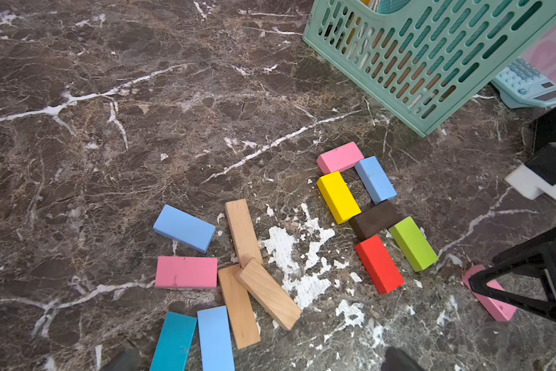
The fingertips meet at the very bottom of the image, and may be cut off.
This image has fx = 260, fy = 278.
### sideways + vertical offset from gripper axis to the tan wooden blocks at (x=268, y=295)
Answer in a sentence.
The alignment correction needed for the tan wooden blocks at (x=268, y=295) in the gripper frame is 0.7 centimetres right and 9.8 centimetres down.

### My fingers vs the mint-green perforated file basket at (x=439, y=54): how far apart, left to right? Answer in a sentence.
The side-to-side move that centers the gripper on the mint-green perforated file basket at (x=439, y=54) is 23.3 centimetres right.

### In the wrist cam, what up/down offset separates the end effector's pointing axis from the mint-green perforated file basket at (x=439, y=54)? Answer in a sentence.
In tool coordinates, the vertical delta from the gripper's pointing axis to the mint-green perforated file basket at (x=439, y=54) is 11.2 centimetres up.

